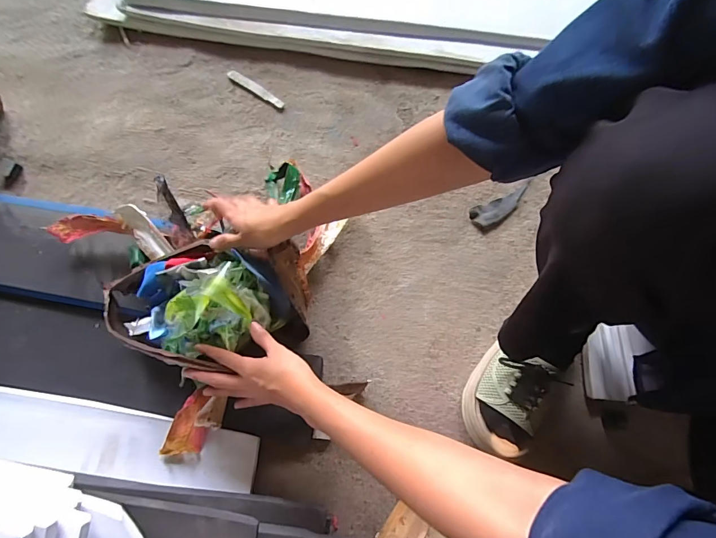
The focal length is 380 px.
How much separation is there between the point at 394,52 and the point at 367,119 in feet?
0.399

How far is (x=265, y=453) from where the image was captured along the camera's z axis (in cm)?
50.4

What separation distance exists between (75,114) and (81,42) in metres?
0.141

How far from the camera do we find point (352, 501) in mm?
500

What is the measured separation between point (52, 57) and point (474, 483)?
2.974ft

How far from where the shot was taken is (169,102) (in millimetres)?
654

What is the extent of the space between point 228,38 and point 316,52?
154 mm

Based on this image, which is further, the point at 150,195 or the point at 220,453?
the point at 150,195

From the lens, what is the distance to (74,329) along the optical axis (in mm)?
537

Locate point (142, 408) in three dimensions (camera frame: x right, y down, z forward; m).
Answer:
(-0.298, 0.193, 0.508)

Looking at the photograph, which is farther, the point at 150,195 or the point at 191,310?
the point at 150,195

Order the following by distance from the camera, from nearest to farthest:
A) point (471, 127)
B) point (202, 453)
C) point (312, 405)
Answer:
point (471, 127), point (312, 405), point (202, 453)

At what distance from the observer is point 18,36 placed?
2.227 feet

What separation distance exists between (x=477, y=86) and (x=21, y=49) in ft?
2.695

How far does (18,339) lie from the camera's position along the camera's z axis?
1.726 feet

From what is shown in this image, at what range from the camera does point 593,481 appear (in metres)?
0.212

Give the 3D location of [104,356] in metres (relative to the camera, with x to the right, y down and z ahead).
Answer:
(-0.364, 0.126, 0.529)

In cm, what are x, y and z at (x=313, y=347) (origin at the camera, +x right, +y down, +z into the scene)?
(-6.6, 11.5, 55.1)

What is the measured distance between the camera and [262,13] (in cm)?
65.7

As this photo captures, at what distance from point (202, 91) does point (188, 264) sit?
0.362m

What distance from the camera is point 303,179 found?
601mm

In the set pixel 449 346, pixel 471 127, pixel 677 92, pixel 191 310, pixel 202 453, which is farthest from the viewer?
pixel 449 346

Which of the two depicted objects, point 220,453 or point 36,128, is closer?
point 220,453
